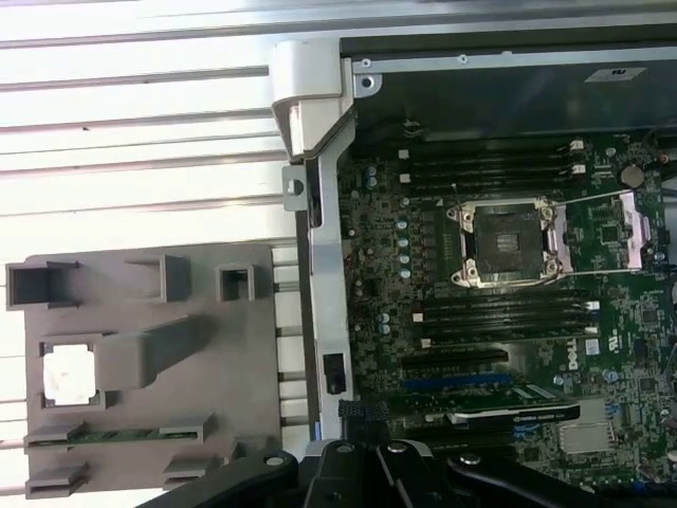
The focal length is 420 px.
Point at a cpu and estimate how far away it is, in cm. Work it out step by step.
Pixel: (71, 376)
Endpoints: (68, 345), (70, 404)
Apparent span = √((70 - 68)² + (404 - 345)²) = 59 px
Real span ≈ 4.9 cm
Depth = focal length × real span / apparent span = 420 × 4.9 / 59 = 34.9 cm
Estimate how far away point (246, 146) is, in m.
0.378
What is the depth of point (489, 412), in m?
0.286
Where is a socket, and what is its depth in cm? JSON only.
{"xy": [506, 246], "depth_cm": 35.9}
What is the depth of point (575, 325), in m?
0.356
